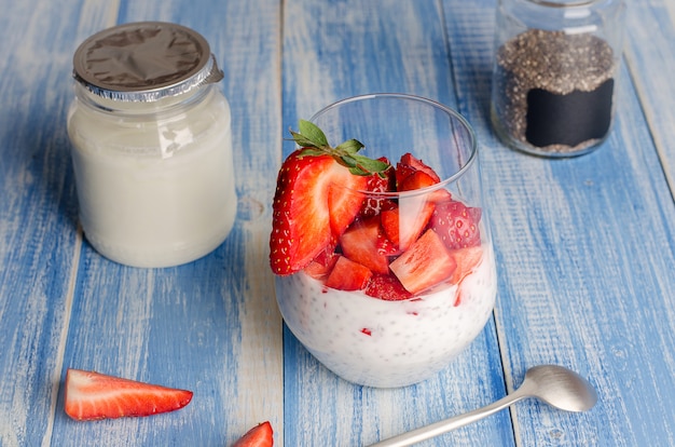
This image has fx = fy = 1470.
width of the glass jar of yogurt located at 152,145? A rough figure will do. Write numbers in words. Answer: six centimetres
Could you tell me the width of the drinking glass? A rough figure will do. Write numbers in words. Answer: seven centimetres
How long is the glass jar of yogurt located at 152,145? A rough figure will do. Write numbers in words. Answer: ten centimetres
How far is the glass jar of yogurt located at 152,145 from me, looking through this camera? A rough figure will do. Write numbers in words. Answer: fifty-seven centimetres
